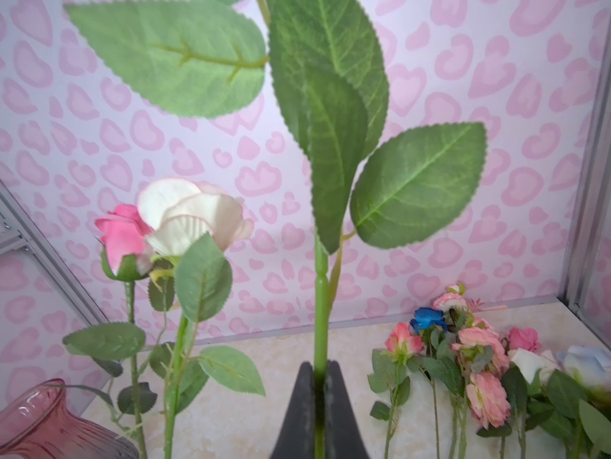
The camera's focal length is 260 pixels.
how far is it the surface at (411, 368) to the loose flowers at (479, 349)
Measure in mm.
131

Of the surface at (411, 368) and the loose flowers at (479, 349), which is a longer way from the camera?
surface at (411, 368)

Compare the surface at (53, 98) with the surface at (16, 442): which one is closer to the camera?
surface at (16, 442)

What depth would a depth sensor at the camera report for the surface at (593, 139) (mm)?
403

